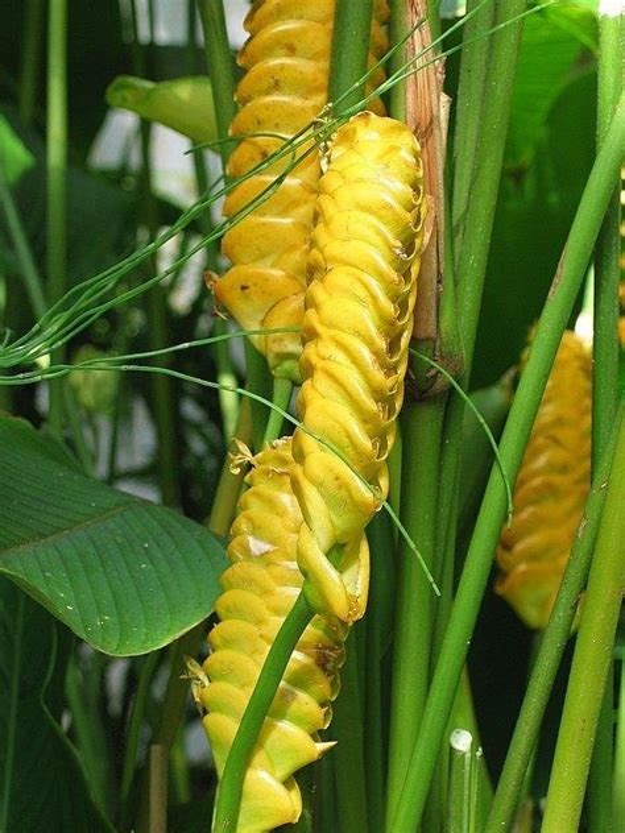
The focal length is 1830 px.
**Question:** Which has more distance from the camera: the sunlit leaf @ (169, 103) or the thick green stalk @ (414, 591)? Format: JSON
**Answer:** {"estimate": "sunlit leaf"}

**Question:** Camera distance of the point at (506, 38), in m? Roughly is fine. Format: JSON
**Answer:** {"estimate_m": 0.78}

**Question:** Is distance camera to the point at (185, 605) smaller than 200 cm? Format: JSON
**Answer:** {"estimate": true}

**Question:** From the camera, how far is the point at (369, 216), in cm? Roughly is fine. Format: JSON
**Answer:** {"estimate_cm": 69}

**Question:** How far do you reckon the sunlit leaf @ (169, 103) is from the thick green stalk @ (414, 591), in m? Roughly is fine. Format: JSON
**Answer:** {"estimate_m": 0.36}

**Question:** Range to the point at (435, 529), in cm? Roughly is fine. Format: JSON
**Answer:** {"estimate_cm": 78}

